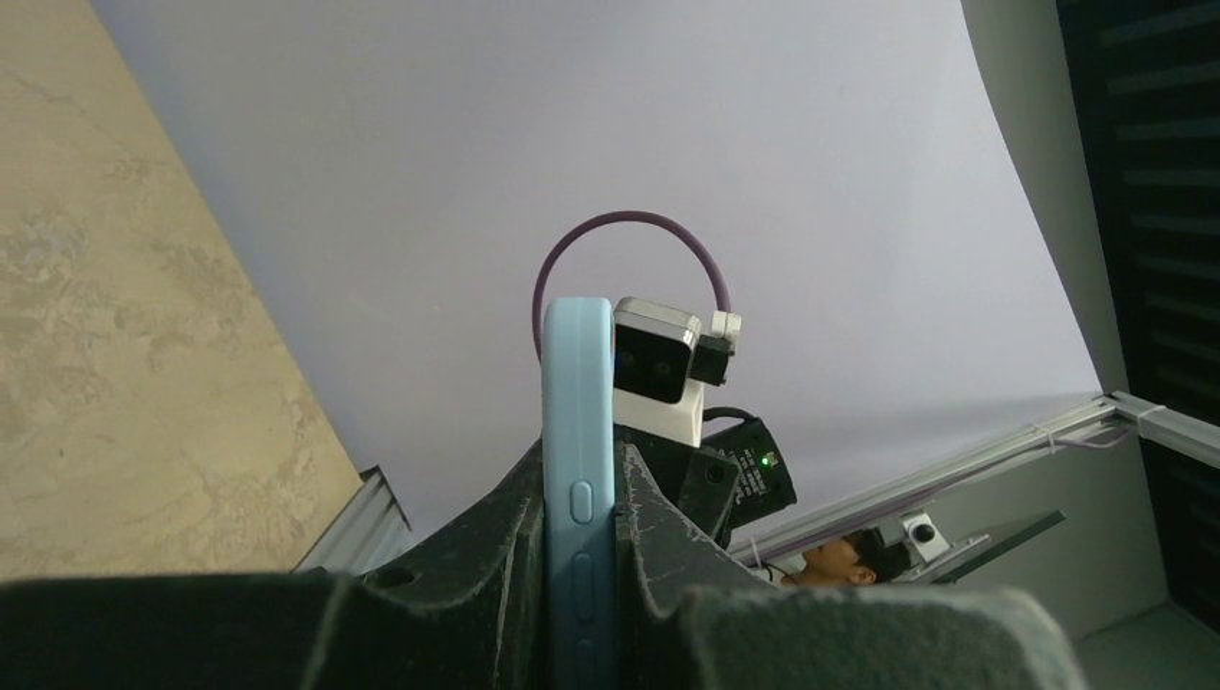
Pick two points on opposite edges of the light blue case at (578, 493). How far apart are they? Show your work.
Real span ≈ 1.1 cm
Edge pixels: (545, 494), (614, 493)
Span in the image = √((614 − 545)² + (494 − 493)²) = 69 px
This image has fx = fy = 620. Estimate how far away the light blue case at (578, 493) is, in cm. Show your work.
Distance from the camera = focal length × real span / span in the image = 620 × 1.1 / 69 = 9.9 cm
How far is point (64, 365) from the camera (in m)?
0.449
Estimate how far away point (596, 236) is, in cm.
75.3
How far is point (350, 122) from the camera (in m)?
0.709
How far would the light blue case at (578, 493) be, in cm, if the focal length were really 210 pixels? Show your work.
Distance from the camera = focal length × real span / span in the image = 210 × 1.1 / 69 = 3.3 cm
